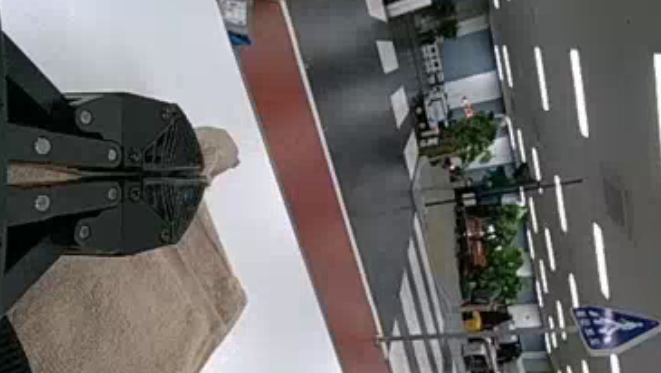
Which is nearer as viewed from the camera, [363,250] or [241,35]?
[241,35]

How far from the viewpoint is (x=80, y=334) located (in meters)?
0.231

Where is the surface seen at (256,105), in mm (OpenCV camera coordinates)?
(-418, -455, 2205)

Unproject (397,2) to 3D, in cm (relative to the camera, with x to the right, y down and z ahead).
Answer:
(142.2, -390.4, 815.6)

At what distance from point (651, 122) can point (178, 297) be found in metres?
4.619

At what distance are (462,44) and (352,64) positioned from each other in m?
8.551

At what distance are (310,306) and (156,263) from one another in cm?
27.8

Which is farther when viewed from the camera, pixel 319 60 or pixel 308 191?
pixel 319 60

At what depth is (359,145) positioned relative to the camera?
4126mm

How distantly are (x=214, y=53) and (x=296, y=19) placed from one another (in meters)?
2.910

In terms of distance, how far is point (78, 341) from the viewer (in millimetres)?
230

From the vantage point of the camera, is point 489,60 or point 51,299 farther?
point 489,60

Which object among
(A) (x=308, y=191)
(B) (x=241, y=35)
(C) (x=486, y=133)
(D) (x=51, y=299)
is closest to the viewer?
(D) (x=51, y=299)

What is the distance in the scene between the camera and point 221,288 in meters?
0.355

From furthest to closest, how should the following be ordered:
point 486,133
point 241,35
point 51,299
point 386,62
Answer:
point 486,133, point 386,62, point 241,35, point 51,299

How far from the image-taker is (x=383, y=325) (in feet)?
12.123

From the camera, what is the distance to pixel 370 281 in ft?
11.837

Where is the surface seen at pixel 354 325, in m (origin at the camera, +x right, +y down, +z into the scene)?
(0.183, 1.071, 3.065)

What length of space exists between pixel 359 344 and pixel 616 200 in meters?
3.914

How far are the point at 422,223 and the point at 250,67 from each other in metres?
5.081

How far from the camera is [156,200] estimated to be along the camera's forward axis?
0.531 feet

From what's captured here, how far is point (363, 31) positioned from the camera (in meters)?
5.426

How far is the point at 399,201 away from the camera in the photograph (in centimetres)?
546.5
